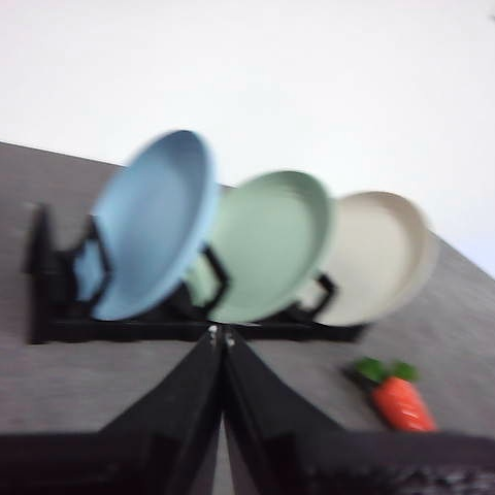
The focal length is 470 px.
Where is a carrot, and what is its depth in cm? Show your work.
Pixel: (397, 399)
Edge pixels: (386, 418), (421, 398)
Span in pixels = √((421 - 386)² + (418 - 398)²) = 40 px
True span ≈ 4.5 cm
Depth = focal length × true span / span in pixels = 470 × 4.5 / 40 = 52.9 cm
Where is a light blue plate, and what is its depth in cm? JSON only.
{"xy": [153, 213], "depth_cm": 47.7}
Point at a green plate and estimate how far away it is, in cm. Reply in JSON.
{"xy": [271, 231], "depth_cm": 54.5}
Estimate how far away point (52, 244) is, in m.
0.42
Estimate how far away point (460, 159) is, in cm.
115.5
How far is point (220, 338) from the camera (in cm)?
12.1
